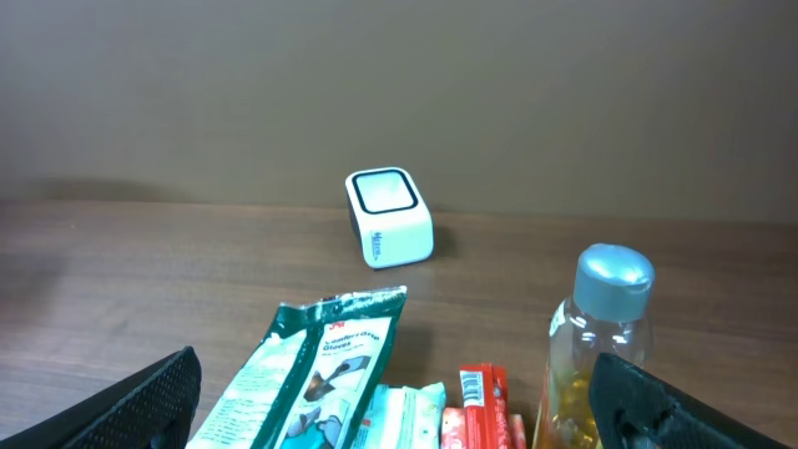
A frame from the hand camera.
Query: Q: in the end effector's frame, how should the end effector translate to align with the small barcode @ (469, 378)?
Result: Right: 52 mm; down: 149 mm.
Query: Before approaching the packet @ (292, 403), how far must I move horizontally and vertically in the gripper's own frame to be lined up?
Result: Left: 75 mm; down: 169 mm.
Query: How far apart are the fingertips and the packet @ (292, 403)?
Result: 231 mm.
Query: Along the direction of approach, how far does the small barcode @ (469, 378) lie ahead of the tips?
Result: 144 mm.
